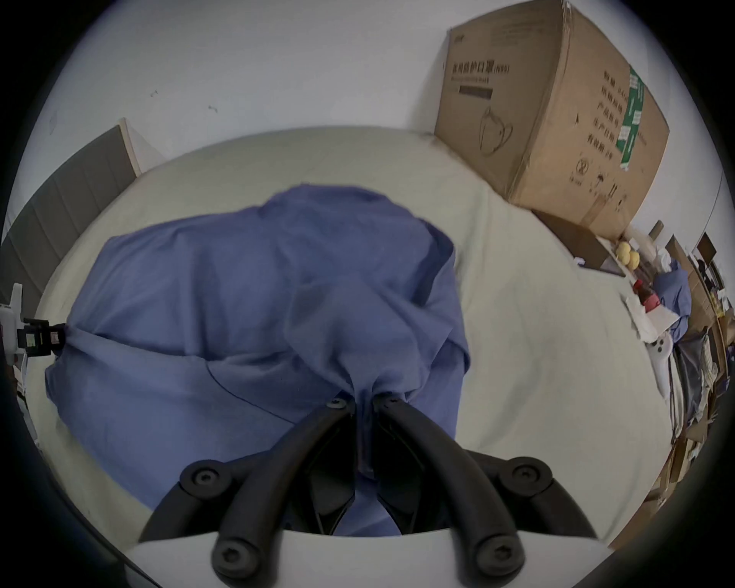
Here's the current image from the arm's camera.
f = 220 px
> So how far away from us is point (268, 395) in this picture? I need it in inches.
From the viewpoint of this photo, point (268, 395) is 4.8 inches away.
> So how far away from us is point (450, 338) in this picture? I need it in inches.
From the viewpoint of this photo, point (450, 338) is 5.6 inches away.
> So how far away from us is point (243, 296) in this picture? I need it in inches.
From the viewpoint of this photo, point (243, 296) is 6.5 inches away.
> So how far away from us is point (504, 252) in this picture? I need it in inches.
From the viewpoint of this photo, point (504, 252) is 9.4 inches away.
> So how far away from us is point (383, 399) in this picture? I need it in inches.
From the viewpoint of this photo, point (383, 399) is 3.5 inches away.
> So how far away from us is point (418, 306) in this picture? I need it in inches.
From the viewpoint of this photo, point (418, 306) is 6.2 inches away.
